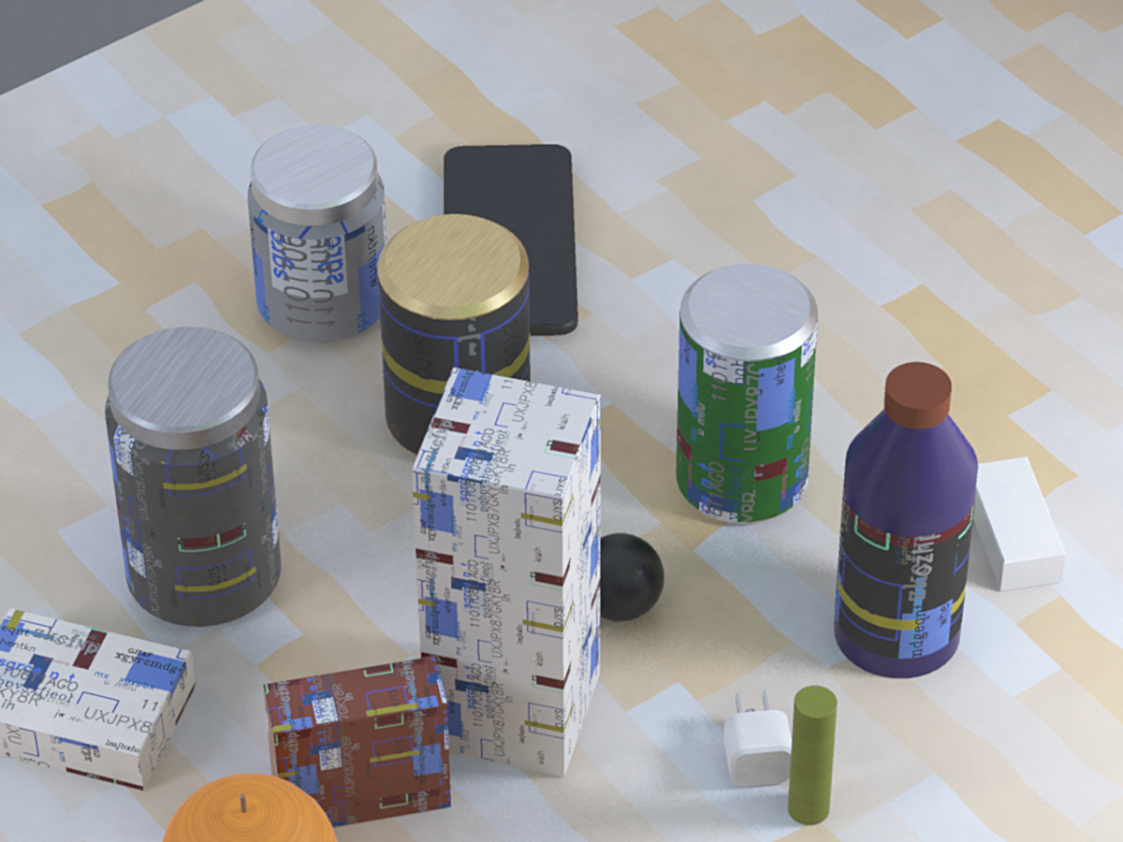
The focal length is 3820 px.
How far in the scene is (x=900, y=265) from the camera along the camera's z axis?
6.624ft

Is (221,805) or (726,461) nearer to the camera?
(221,805)

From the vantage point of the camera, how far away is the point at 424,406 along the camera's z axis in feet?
6.193

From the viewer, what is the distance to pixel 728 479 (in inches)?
73.31

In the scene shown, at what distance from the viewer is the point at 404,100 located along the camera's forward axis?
2.114m

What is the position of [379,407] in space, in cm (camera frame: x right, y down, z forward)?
(-9.3, -0.7, 194.7)

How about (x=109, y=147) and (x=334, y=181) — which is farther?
(x=109, y=147)

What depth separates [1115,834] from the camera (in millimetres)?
1751

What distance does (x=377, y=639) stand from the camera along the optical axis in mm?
1837

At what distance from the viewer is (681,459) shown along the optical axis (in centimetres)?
188.1

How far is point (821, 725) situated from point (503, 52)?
0.575 m

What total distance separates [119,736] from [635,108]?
53.1 cm

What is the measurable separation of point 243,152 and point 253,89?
5.2 centimetres

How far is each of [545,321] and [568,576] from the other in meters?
0.313

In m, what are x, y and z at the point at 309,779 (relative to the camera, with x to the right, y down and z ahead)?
(-0.114, 0.163, 1.728)

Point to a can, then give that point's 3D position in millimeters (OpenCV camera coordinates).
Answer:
(745, 392), at (88, -14, 1818)

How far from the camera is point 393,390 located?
1.899 m

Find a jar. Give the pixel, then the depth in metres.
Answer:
(193, 476), 1.761 metres

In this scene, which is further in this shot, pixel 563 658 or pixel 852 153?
pixel 852 153
